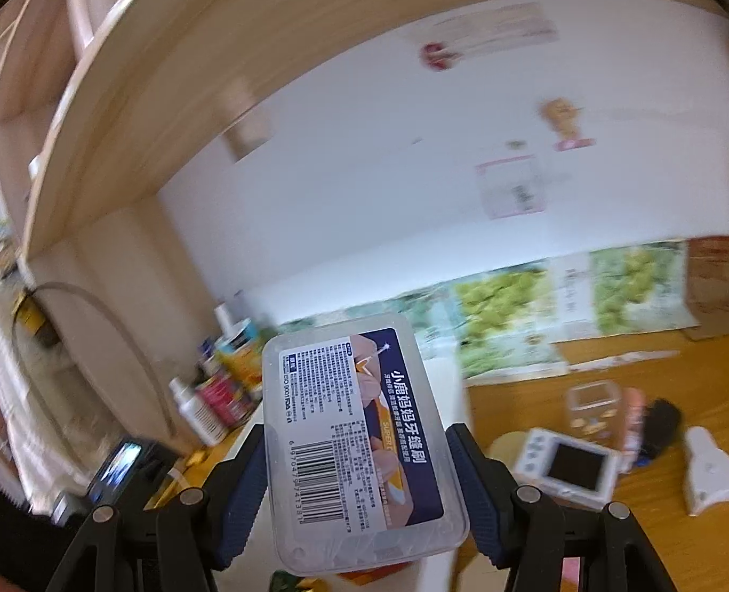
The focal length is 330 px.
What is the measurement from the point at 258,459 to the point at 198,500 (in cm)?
2.8

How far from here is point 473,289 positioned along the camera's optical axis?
43.1 centimetres

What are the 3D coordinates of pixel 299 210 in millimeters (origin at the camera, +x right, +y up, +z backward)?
(-94, 127, -468)

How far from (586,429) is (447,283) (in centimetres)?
26.6

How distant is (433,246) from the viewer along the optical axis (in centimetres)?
42.4

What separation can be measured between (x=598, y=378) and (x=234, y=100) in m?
0.556

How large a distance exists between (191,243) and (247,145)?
0.239 m

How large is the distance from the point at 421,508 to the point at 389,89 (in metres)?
0.414

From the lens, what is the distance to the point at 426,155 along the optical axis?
374 mm

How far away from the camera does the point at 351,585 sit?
20.1cm

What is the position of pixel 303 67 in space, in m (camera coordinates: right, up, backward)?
(-0.077, 0.303, -0.351)

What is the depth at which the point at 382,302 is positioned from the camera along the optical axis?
0.492 meters

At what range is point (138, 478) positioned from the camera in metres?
0.174

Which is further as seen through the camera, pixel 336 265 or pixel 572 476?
pixel 336 265

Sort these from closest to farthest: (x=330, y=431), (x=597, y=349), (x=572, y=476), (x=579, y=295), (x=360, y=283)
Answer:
(x=330, y=431) < (x=572, y=476) < (x=597, y=349) < (x=579, y=295) < (x=360, y=283)

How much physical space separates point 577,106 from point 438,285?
30.8cm

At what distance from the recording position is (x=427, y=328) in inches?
19.03

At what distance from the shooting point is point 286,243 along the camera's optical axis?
1.650 ft

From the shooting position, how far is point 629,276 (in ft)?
1.090

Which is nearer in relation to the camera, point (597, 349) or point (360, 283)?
point (597, 349)

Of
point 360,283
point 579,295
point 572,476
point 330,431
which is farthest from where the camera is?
point 360,283

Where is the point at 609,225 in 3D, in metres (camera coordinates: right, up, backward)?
(0.301, 0.100, -0.320)
